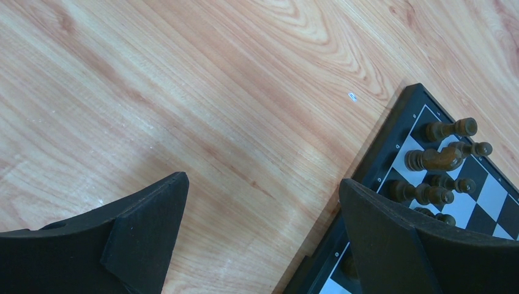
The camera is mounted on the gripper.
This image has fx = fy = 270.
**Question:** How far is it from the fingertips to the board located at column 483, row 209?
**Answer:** approximately 21.7 cm

